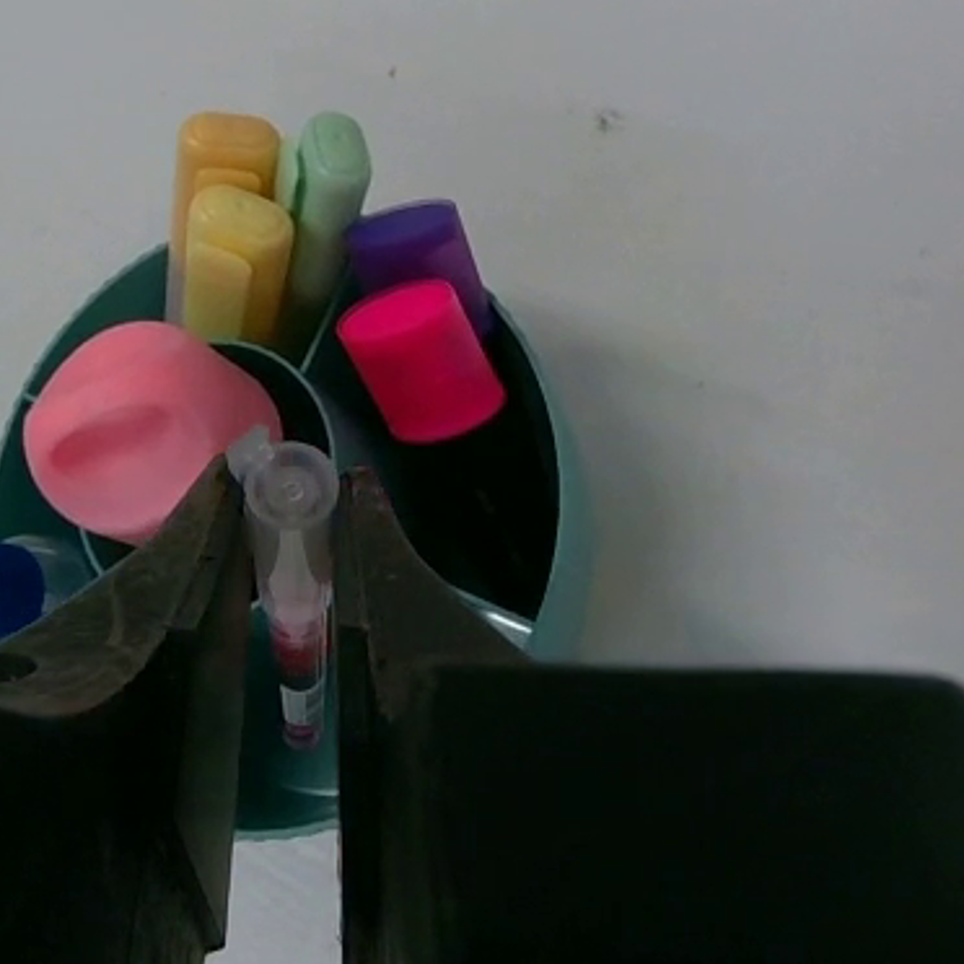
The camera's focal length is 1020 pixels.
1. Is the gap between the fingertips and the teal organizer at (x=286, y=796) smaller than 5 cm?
No.
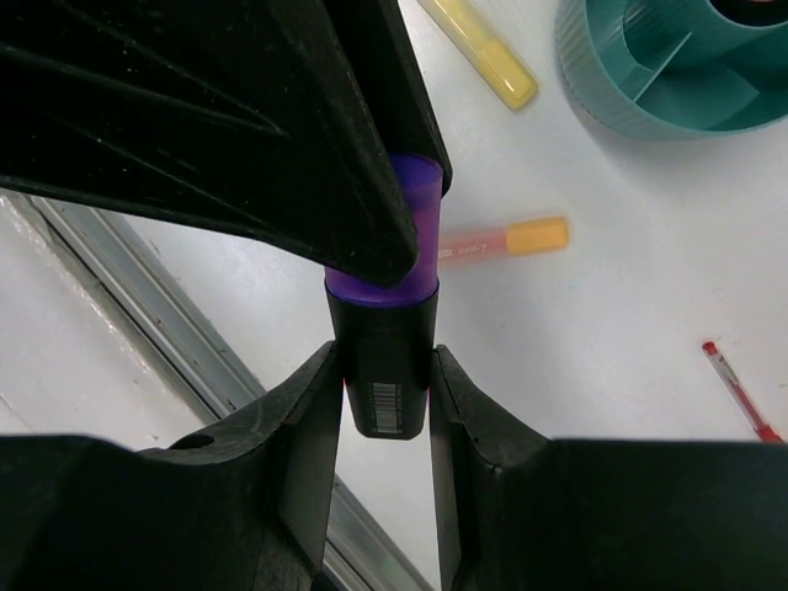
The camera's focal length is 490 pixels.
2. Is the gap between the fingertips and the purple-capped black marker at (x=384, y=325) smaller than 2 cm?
No.
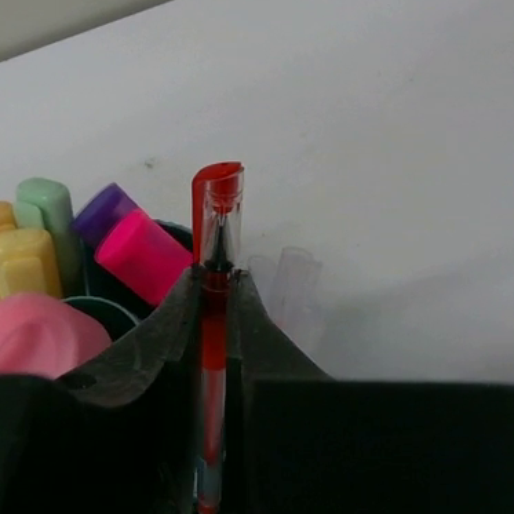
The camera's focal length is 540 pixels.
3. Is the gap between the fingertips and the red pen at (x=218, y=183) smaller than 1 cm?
No.
